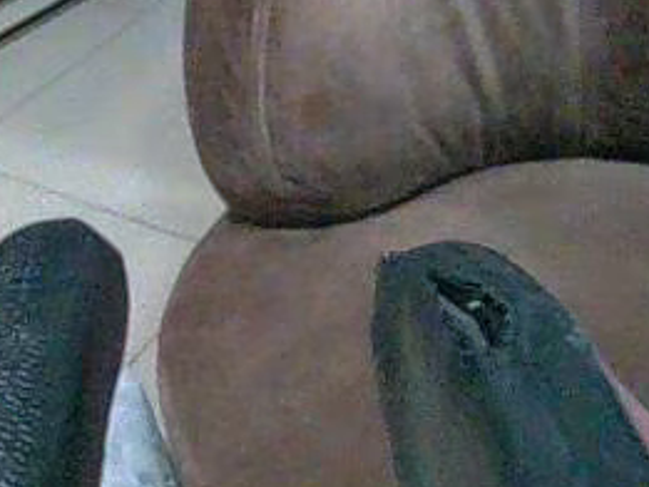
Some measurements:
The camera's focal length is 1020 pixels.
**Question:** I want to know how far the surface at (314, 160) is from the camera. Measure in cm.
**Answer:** Around 72.8 cm.

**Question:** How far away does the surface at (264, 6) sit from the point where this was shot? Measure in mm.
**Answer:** 687 mm.

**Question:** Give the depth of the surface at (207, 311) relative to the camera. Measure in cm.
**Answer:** It's roughly 71.5 cm from the lens.

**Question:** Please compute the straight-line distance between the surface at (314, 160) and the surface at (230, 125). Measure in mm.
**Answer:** I get 65 mm.

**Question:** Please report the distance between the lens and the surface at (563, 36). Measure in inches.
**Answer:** 30.1 in from the camera.

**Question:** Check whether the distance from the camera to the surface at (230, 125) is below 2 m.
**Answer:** Yep

